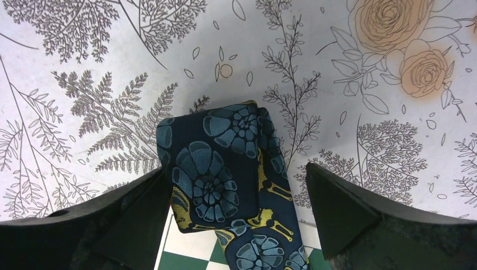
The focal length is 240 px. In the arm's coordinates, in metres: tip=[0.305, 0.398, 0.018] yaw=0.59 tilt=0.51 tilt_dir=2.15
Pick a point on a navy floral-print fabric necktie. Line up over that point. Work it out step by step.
Navy floral-print fabric necktie: pixel (223, 160)
Where the gripper would land: (239, 167)
Offset right in the picture ≈ -0.007 m
Offset up in the picture ≈ 0.022 m
Picture right, in the arm's axes = (cos(yaw), sin(yaw)) = (cos(0.59), sin(0.59)) = (0.831, 0.556)
Picture up, in the arm's axes = (-sin(yaw), cos(yaw)) = (-0.556, 0.831)
Move = offset right × picture right + offset up × picture up = -0.007 × (0.831, 0.556) + 0.022 × (-0.556, 0.831) = (-0.018, 0.014) m
Goal = tip + move = (0.305, 0.398) + (-0.018, 0.014) = (0.287, 0.412) m
Distance to move = √((-0.018)² + 0.014²) = 0.023 m
Lined up to begin with (within 0.02 m)? 0.023 ≥ 0.02, so no
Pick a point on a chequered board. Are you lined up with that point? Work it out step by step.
Chequered board: pixel (191, 250)
Where the gripper would land: (239, 167)
Offset right in the picture ≈ -0.038 m
Offset up in the picture ≈ -0.079 m
Picture right, in the arm's axes = (cos(yaw), sin(yaw)) = (cos(0.59), sin(0.59)) = (0.831, 0.556)
Picture up, in the arm's axes = (-sin(yaw), cos(yaw)) = (-0.556, 0.831)
Move = offset right × picture right + offset up × picture up = -0.038 × (0.831, 0.556) + (-0.079) × (-0.556, 0.831) = (0.012, -0.087) m
Goal = tip + move = (0.305, 0.398) + (0.012, -0.087) = (0.317, 0.311) m
Distance to move = √(0.012² + (-0.087)²) = 0.088 m
Lined up (within 0.02 m)? 0.088 ≥ 0.02, so no
